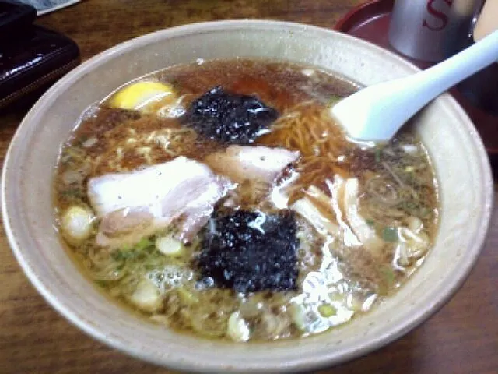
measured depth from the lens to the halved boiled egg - 43.5 cm
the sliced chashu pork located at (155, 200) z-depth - 37.9 cm
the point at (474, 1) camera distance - 51.1 cm
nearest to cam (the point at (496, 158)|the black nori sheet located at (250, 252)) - the black nori sheet located at (250, 252)
